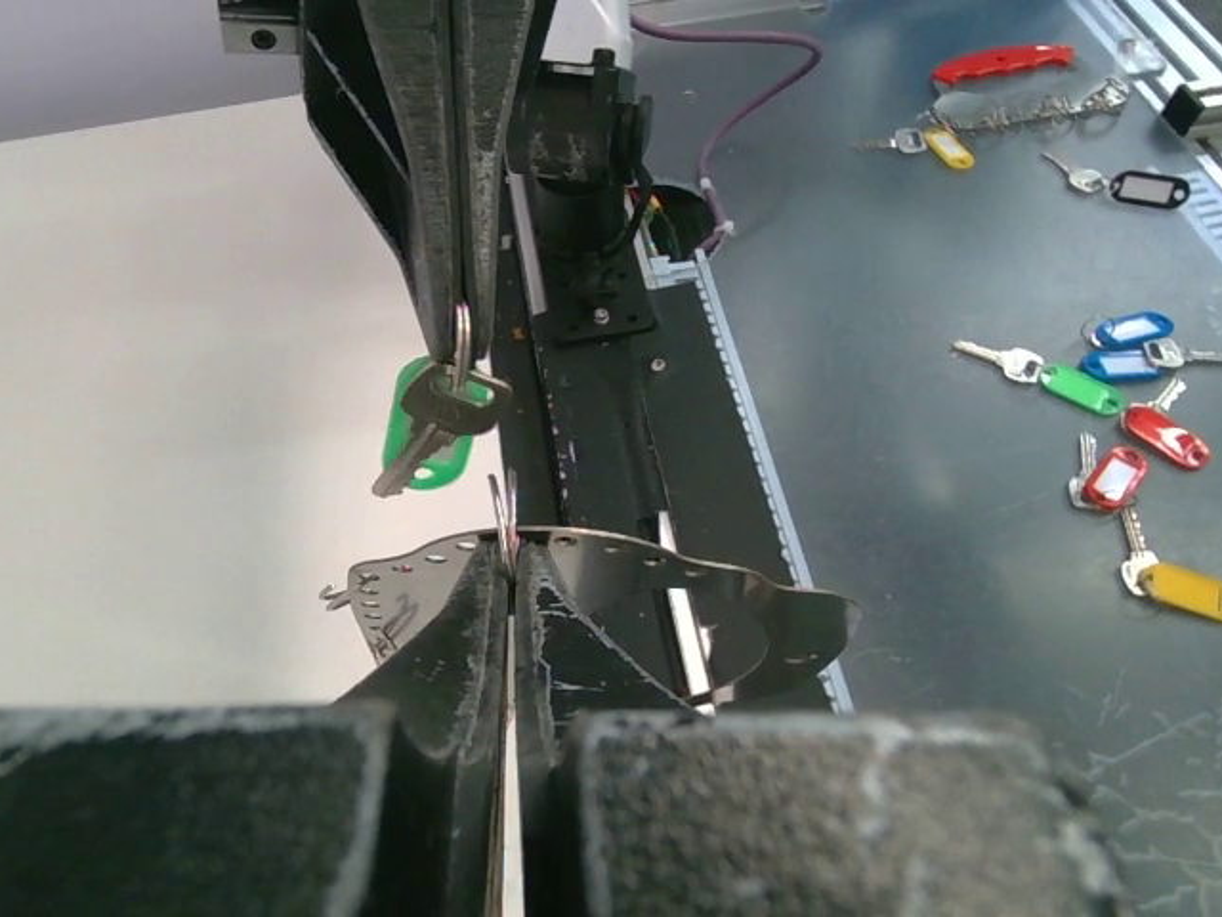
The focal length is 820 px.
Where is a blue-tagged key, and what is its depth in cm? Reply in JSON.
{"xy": [1121, 333], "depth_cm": 51.5}
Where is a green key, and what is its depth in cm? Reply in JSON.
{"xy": [1081, 390], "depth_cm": 50.0}
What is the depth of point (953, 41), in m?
0.70
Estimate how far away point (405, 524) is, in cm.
50.4
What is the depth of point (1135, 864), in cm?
37.0
